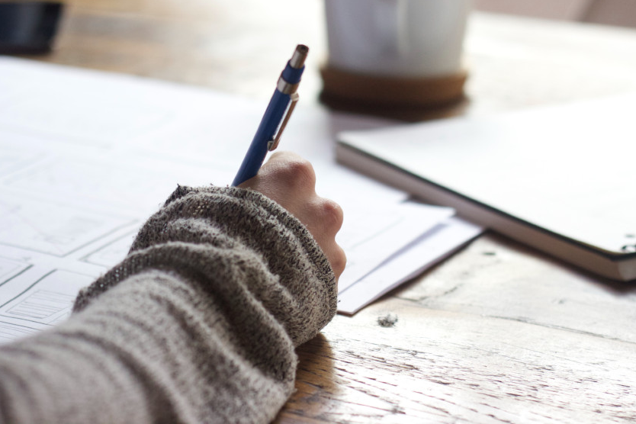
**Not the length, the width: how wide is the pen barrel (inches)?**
0.4 inches.

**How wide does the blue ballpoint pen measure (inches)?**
0.5 inches.

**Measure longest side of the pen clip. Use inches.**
1.4 inches.

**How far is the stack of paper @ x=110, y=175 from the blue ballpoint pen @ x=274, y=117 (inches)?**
8.7 inches.

